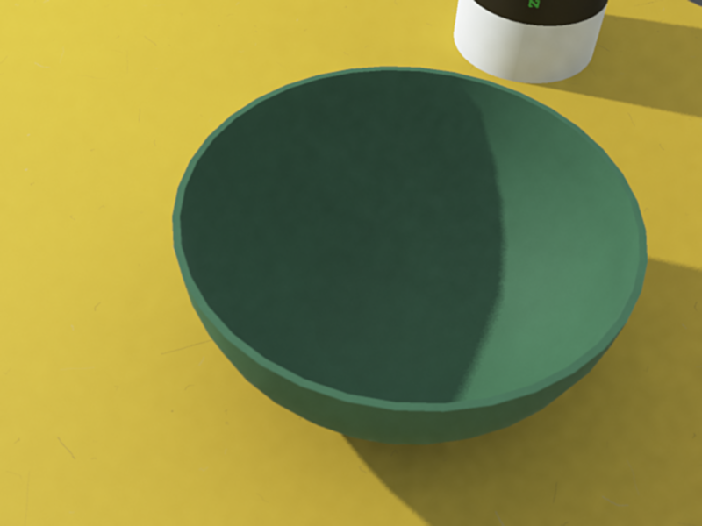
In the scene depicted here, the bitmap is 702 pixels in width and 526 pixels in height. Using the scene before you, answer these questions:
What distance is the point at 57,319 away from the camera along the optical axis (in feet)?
1.319

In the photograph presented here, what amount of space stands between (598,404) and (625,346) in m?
0.036

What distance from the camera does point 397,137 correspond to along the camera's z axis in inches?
16.65

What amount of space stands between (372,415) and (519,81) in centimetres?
30.3

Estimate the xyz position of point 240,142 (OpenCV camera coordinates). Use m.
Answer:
(-0.048, -0.053, 0.386)

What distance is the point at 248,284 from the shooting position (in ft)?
1.280

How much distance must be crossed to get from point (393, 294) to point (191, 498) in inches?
5.19

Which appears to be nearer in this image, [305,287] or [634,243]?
[634,243]

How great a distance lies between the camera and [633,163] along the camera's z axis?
1.592ft

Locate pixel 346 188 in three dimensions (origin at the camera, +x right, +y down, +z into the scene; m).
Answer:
(-0.002, -0.036, 0.427)

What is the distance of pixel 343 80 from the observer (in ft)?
1.316

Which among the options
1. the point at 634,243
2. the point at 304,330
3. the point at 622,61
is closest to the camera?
the point at 634,243

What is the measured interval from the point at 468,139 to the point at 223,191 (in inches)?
4.70

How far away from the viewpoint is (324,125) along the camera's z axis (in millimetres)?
412

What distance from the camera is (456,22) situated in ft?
1.799

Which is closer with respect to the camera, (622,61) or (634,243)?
(634,243)

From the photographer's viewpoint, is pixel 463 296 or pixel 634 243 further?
pixel 463 296

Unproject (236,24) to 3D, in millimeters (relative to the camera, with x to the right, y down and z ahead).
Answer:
(-73, -152, 559)

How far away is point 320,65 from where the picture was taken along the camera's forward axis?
534 millimetres

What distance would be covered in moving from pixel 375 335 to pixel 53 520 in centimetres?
15.4

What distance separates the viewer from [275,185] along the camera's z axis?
0.408m

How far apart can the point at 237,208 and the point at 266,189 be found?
0.77 inches

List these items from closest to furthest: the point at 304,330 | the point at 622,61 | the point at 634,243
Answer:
the point at 634,243 → the point at 304,330 → the point at 622,61
